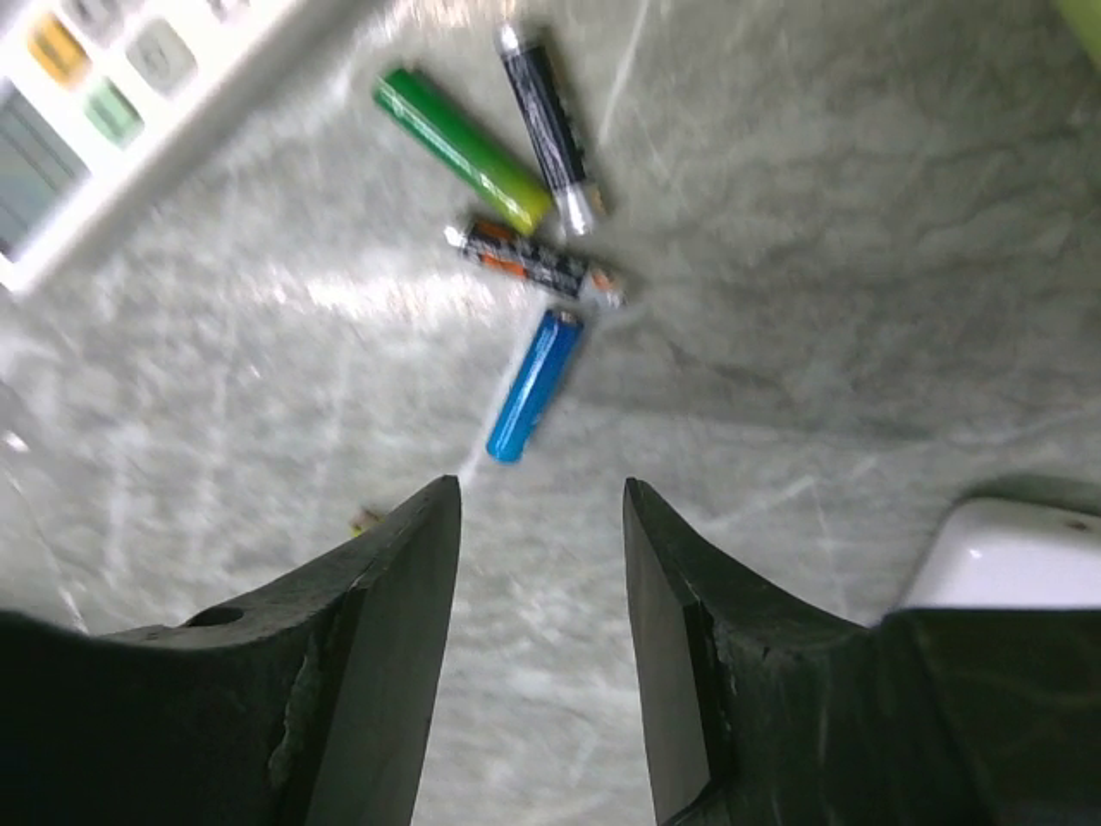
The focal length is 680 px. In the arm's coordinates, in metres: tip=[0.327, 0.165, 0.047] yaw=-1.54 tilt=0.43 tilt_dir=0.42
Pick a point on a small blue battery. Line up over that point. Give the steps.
Small blue battery: pixel (559, 331)
Spot straight below the gripper: (567, 418)
Gap right in the picture ≈ 0.000 m
Gap up in the picture ≈ 0.027 m
Picture right, in the arm's axes = (cos(yaw), sin(yaw)) = (cos(-1.54), sin(-1.54)) = (0.031, -1.000)
Picture up, in the arm's axes = (-sin(yaw), cos(yaw)) = (1.000, 0.031)
Move = gap right × picture right + gap up × picture up = 0.000 × (0.031, -1.000) + 0.027 × (1.000, 0.031) = (0.027, 0.001) m
New position = tip + move = (0.327, 0.165) + (0.027, 0.001) = (0.354, 0.166) m
Length of the move = √(0.027² + 0.001²) = 0.027 m
Already lined up (within 0.02 m)? 0.027 ≥ 0.02, so no
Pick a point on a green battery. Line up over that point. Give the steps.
Green battery: pixel (406, 95)
Spot straight below the gripper: (567, 418)
Gap right in the picture ≈ -0.031 m
Gap up in the picture ≈ 0.079 m
Picture right, in the arm's axes = (cos(yaw), sin(yaw)) = (cos(-1.54), sin(-1.54)) = (0.031, -1.000)
Picture up, in the arm's axes = (-sin(yaw), cos(yaw)) = (1.000, 0.031)
Move = gap right × picture right + gap up × picture up = -0.031 × (0.031, -1.000) + 0.079 × (1.000, 0.031) = (0.078, 0.033) m
New position = tip + move = (0.327, 0.165) + (0.078, 0.033) = (0.405, 0.198) m
Length of the move = √(0.078² + 0.033²) = 0.085 m
Already lined up (within 0.02 m)? 0.085 ≥ 0.02, so no
